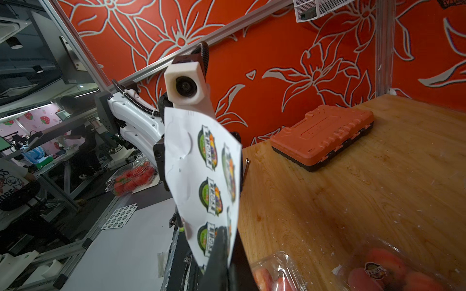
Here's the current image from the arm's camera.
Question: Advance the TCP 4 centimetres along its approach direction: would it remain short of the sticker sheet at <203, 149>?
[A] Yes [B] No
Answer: B

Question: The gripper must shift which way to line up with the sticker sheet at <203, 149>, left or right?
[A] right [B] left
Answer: B

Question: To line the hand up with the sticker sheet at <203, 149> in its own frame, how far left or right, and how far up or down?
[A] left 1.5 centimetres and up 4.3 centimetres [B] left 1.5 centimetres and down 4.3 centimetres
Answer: A

